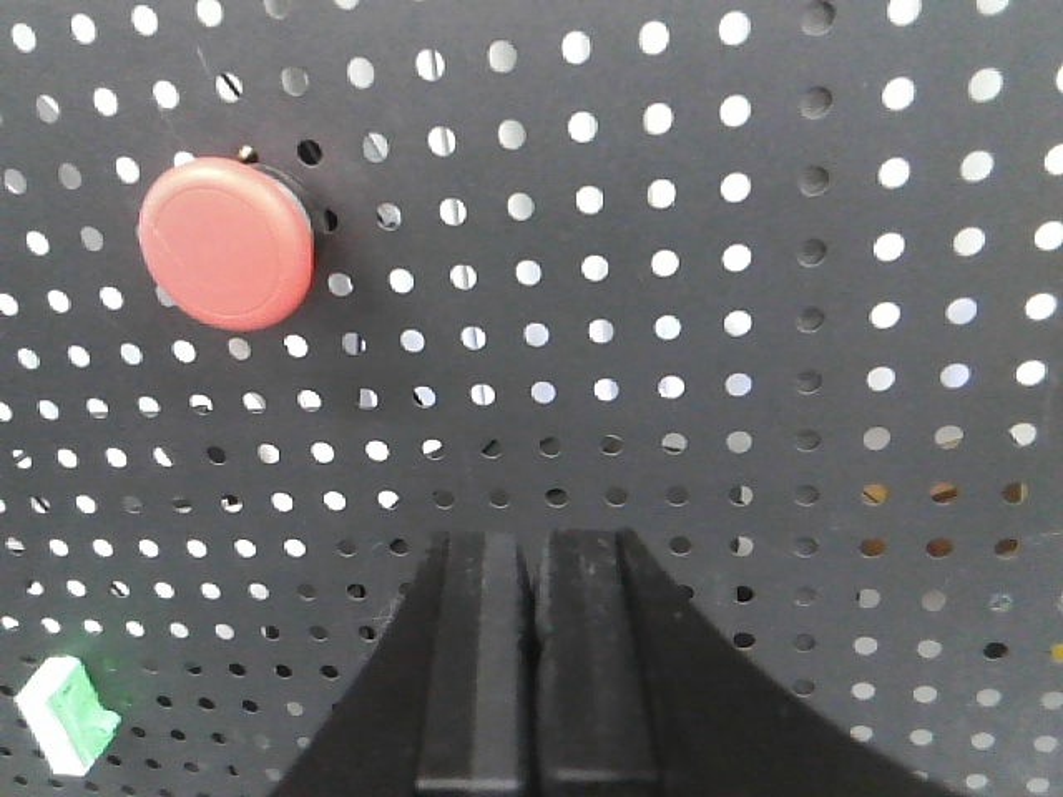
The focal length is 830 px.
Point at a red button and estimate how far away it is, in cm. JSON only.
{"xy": [226, 236], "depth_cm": 18.8}
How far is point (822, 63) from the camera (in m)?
0.17
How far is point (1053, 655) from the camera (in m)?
0.22
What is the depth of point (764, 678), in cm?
7.7
